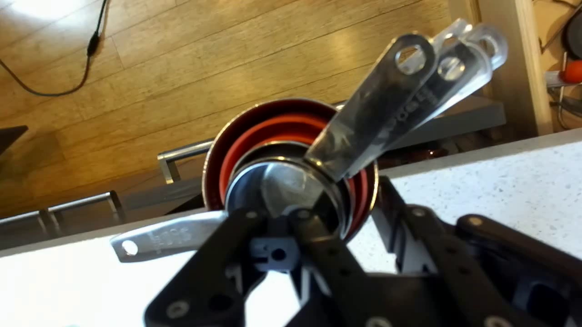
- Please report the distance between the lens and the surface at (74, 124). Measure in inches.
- 59.2 in.
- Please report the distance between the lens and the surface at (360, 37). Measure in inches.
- 43.8 in.
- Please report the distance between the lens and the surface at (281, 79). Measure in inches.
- 47.7 in.
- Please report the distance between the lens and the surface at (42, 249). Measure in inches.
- 15.8 in.
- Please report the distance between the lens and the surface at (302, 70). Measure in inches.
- 46.7 in.
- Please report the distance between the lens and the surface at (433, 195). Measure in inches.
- 10.7 in.
